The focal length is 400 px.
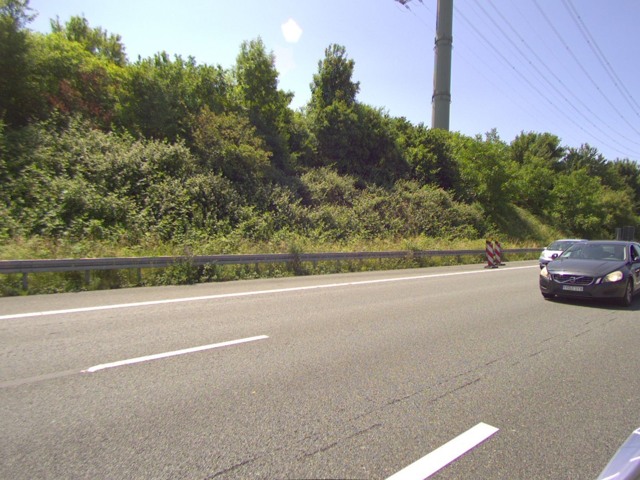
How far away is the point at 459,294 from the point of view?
396 inches

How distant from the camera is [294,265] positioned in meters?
15.2

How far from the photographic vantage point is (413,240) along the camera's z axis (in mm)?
24230

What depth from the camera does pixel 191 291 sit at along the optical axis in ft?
34.2

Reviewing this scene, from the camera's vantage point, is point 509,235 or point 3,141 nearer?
point 3,141

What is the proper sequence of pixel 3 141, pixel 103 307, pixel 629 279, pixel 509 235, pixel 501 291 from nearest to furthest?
pixel 103 307 < pixel 629 279 < pixel 501 291 < pixel 3 141 < pixel 509 235

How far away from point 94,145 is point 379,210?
1622 centimetres

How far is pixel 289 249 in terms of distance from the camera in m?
15.4

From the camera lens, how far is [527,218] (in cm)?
4028

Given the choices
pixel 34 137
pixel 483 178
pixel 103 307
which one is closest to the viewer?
pixel 103 307

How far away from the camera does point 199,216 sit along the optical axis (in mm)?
16642

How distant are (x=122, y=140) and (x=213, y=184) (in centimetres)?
640

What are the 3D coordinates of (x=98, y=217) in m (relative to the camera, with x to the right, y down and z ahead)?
(-8.02, -0.79, 14.55)

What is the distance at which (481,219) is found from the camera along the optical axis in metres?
32.1

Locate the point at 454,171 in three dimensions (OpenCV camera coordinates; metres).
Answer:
(12.41, -6.09, 36.38)

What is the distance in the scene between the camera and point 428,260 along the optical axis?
67.4ft

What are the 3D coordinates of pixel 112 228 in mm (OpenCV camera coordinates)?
(-7271, -386, 14078)

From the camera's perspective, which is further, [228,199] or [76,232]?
[228,199]

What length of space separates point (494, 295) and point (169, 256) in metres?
9.36

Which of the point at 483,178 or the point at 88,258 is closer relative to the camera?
the point at 88,258

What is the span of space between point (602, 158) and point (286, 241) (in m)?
70.6

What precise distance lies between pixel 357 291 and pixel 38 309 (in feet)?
23.0

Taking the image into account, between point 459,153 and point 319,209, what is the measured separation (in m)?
22.4
